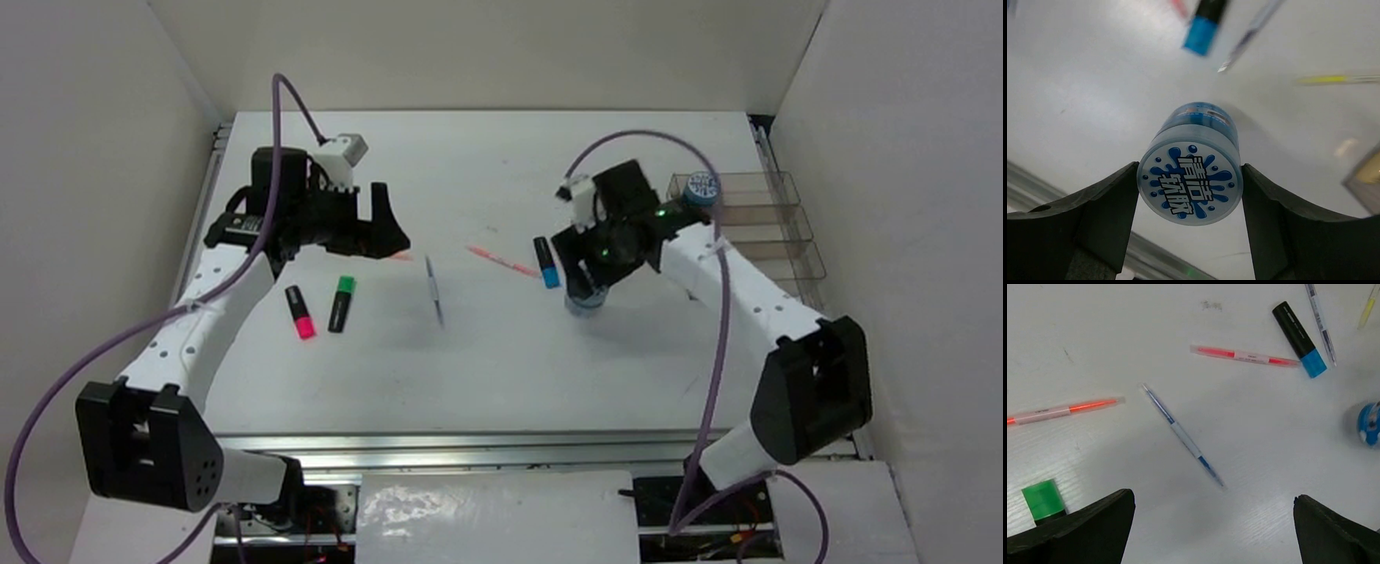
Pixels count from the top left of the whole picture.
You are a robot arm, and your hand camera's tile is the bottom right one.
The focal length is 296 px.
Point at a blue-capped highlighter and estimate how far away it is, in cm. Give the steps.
Location: (1299, 329)
Edges: (1278, 305), (1320, 374)
Size in pixels = √((1320 − 1278)² + (374 − 305)²) = 81 px
True size ≈ 10.4 cm
Distance = focal length × true size / size in pixels = 296 × 10.4 / 81 = 38.0 cm
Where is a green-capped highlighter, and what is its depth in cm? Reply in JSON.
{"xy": [1043, 498], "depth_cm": 27.5}
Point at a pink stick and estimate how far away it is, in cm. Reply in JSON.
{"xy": [1245, 356], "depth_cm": 36.6}
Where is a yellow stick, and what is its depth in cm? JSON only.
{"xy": [1370, 303], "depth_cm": 44.9}
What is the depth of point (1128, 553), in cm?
31.7
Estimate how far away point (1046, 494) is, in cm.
27.7
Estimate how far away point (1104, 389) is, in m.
0.308
